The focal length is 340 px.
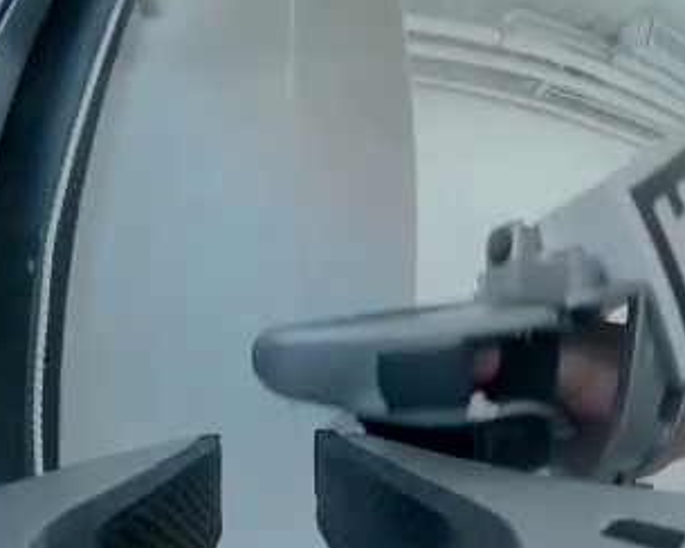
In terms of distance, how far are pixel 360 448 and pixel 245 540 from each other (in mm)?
165

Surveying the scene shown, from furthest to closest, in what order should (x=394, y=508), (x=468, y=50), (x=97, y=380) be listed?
(x=468, y=50)
(x=97, y=380)
(x=394, y=508)

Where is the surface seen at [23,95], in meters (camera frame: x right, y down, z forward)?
(-0.208, -0.126, 0.148)

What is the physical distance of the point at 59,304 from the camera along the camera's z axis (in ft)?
0.540

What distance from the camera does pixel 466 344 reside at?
100mm

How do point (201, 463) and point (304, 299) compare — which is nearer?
point (201, 463)

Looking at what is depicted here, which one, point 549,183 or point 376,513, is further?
point 549,183

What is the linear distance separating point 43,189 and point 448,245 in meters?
1.854

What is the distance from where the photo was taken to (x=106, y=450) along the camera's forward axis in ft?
0.566

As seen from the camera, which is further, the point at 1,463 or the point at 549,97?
the point at 549,97

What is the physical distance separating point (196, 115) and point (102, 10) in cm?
12.2

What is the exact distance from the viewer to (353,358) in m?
0.108

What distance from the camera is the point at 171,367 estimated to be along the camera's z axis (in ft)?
0.612

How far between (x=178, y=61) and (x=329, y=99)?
0.118 m

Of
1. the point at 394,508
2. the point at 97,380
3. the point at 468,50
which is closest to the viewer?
the point at 394,508

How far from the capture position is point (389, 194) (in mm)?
217

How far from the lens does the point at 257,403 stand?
194 mm

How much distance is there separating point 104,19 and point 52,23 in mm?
40

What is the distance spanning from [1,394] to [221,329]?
14.6cm

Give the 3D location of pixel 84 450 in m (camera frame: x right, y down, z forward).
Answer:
(-0.167, 0.122, 0.168)

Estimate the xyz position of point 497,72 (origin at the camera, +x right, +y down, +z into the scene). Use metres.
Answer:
(0.969, -1.181, 1.857)

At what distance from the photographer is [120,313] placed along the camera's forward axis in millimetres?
183

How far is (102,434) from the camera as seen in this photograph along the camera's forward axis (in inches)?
6.78
